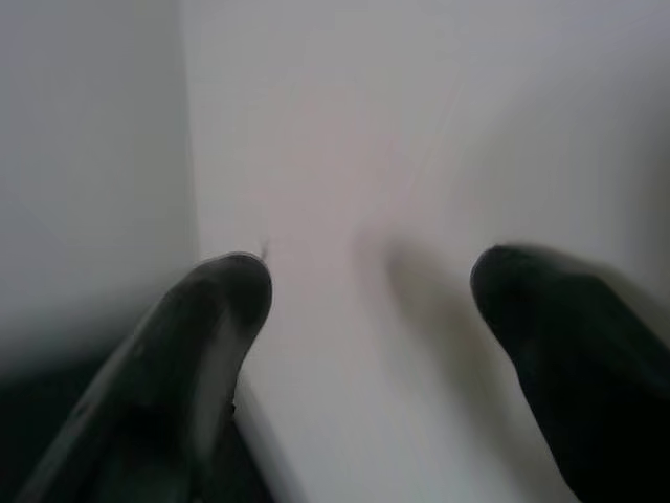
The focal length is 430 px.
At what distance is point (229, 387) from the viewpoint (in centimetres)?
7.5

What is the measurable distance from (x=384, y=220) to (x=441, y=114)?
0.129 ft

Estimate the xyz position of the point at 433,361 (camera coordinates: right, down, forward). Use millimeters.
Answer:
(28, 33, 127)

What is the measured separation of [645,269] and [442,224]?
0.05 metres

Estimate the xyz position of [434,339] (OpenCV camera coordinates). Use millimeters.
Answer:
(28, 26, 126)

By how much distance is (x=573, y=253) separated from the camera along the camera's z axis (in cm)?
8.9

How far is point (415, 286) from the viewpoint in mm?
130

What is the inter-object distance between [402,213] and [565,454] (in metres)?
0.08

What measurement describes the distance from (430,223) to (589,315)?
57 millimetres

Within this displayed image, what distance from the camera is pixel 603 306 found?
0.224 ft

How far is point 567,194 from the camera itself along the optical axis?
0.283 ft

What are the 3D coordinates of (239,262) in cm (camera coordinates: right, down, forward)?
(-2.1, 0.3, 9.1)

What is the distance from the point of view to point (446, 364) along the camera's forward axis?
123 mm

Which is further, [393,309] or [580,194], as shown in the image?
[393,309]

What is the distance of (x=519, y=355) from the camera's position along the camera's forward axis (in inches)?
3.26

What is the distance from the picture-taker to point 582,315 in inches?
2.68

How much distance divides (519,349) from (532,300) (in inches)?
0.44

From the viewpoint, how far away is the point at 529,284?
7.9 centimetres

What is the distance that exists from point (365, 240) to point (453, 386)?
0.179 ft
